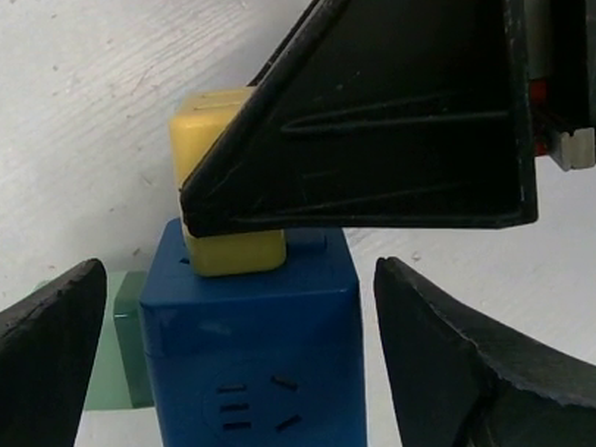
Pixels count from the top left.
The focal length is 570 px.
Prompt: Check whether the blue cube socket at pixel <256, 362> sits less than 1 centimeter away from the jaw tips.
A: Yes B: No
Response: B

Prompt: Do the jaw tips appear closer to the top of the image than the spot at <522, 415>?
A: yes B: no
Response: A

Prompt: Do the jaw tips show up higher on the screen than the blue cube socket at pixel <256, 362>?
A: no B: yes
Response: B

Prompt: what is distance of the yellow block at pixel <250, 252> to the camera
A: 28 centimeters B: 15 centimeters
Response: B

